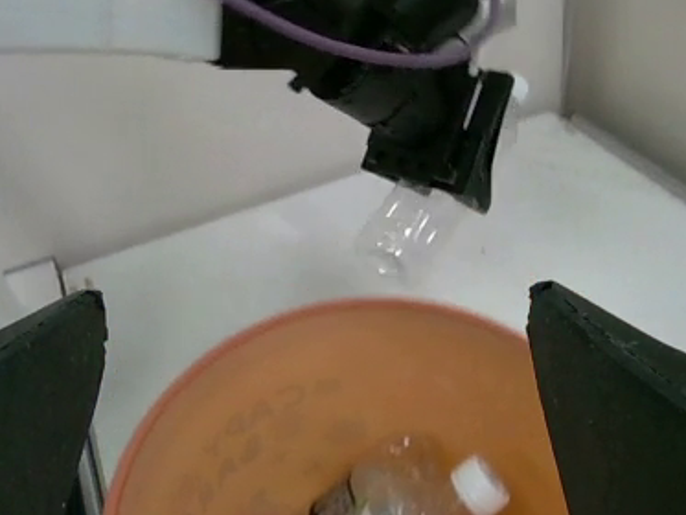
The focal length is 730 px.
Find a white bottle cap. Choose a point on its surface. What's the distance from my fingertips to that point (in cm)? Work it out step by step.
Where the fingertips would meet: at (316, 302), depth ≈ 14.9 cm
White bottle cap: at (479, 486), depth ≈ 37.9 cm
Forward = object depth − fingertip depth = 37.9 − 14.9 = 23.0 cm
Right of the fingertips ≈ 7.7 cm
Down from the fingertips ≈ 12.7 cm
Distance = √(forward² + right² + down²) = √(23.0² + 7.7² + 12.7²) = 27.4 cm
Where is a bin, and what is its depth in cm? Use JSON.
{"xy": [274, 412], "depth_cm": 44.3}
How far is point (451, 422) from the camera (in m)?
0.447
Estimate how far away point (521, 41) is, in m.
0.997
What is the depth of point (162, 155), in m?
0.856
